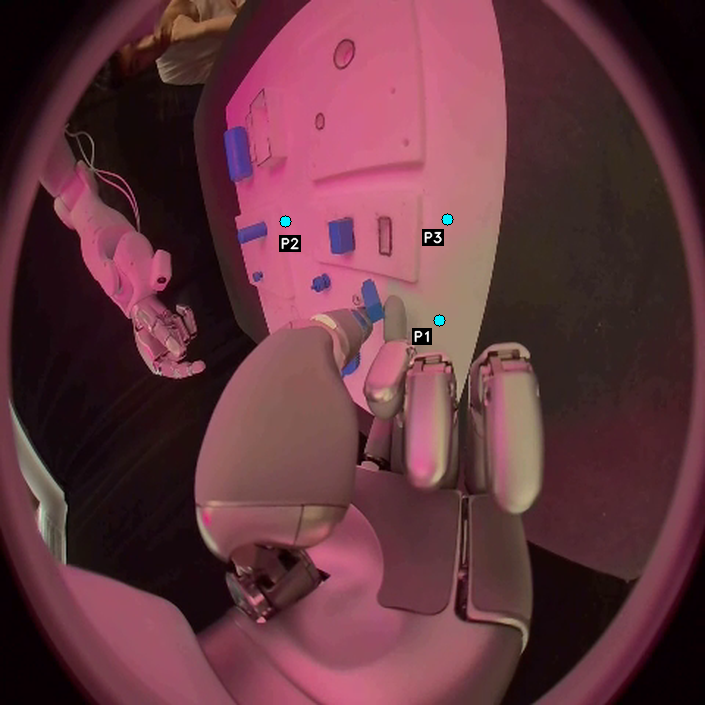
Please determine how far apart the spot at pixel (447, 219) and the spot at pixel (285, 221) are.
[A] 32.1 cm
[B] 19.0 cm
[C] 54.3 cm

B

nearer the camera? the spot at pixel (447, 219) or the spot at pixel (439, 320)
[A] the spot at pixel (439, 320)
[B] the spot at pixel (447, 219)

B

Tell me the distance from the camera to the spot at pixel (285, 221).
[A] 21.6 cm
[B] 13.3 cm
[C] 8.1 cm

A

